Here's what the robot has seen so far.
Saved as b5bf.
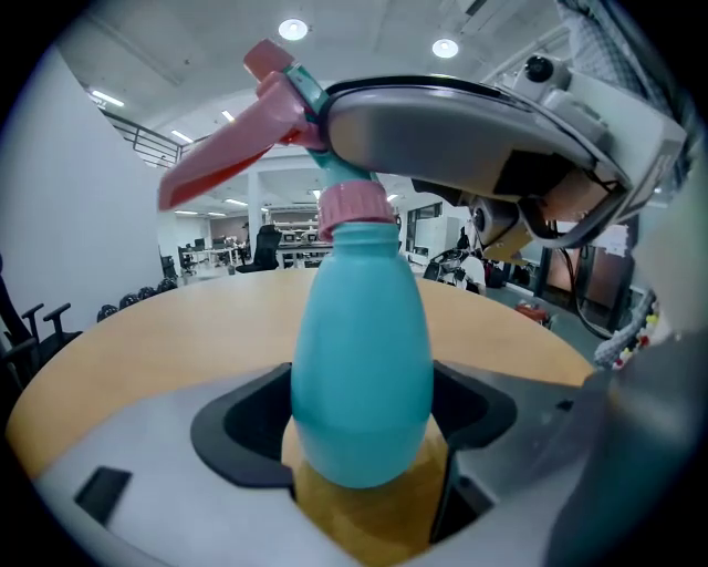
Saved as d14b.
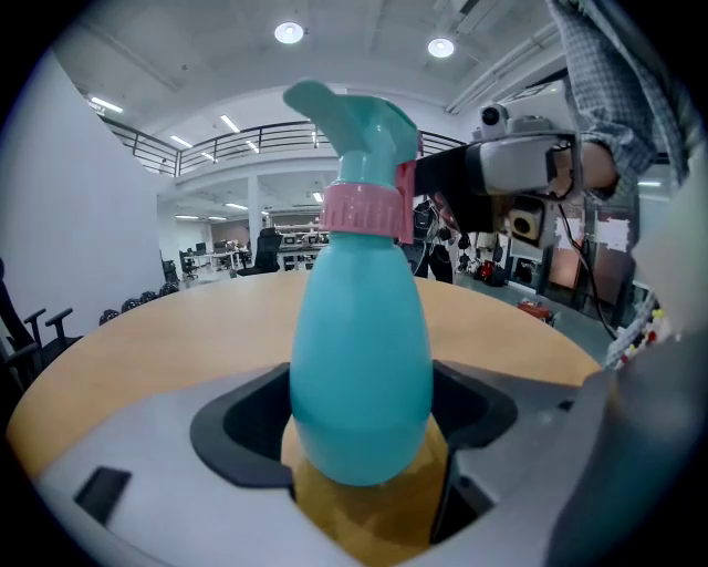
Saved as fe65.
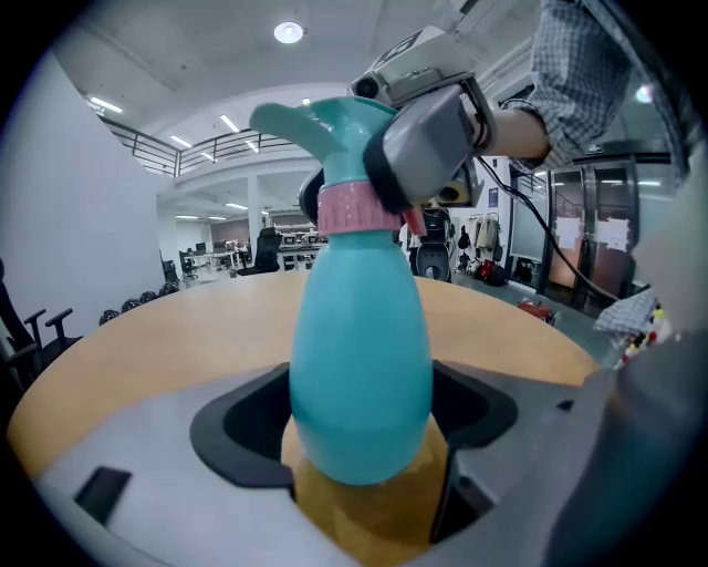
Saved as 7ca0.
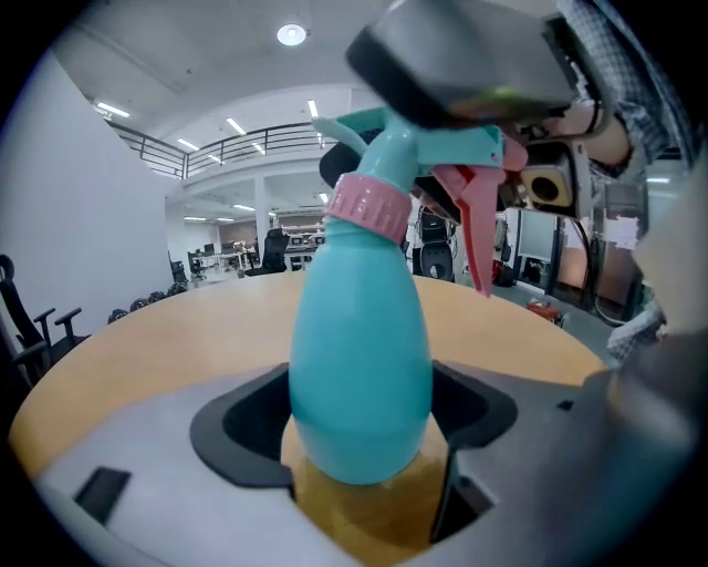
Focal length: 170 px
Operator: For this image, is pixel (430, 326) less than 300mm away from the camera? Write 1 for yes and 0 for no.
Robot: 1
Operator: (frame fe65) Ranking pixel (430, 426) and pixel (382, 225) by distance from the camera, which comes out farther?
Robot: Pixel (430, 426)
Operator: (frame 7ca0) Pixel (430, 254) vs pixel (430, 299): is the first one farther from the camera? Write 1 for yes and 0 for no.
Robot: 1
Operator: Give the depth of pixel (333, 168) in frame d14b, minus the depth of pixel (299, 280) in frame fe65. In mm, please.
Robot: 2309mm
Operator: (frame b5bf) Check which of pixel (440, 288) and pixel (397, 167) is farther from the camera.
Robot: Pixel (440, 288)
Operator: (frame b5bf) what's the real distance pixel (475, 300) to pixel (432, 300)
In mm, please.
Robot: About 114mm
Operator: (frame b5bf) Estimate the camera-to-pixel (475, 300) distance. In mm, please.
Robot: About 365mm
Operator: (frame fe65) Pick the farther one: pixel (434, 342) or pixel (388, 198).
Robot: Pixel (434, 342)
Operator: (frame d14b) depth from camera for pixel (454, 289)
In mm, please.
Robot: About 434mm
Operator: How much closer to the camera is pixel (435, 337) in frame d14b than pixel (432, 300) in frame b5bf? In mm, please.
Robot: 162mm
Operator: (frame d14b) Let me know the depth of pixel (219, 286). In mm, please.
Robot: About 474mm
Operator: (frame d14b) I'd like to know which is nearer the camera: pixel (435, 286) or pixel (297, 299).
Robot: Pixel (297, 299)
